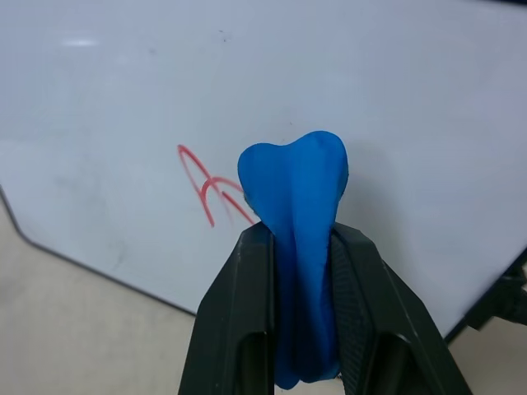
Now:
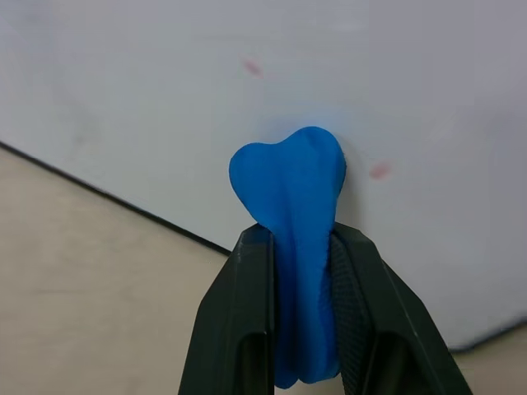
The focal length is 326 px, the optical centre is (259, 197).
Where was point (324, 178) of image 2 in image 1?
moved
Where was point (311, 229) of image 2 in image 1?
moved
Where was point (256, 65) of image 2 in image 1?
[226, 193]
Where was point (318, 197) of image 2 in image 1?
moved
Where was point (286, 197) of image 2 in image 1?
moved
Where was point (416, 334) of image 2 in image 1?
on the gripper
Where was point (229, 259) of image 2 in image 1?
on the gripper
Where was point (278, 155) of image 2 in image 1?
moved
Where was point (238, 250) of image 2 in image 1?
on the gripper
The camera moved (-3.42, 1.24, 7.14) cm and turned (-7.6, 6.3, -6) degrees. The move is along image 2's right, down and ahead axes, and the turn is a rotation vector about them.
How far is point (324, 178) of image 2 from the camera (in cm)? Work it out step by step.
Same point in image 1: it moved, so can't triangulate
Depth ≈ 9.1 cm
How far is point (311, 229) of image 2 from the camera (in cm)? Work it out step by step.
Same point in image 1: it moved, so can't triangulate
Depth ≈ 8.6 cm
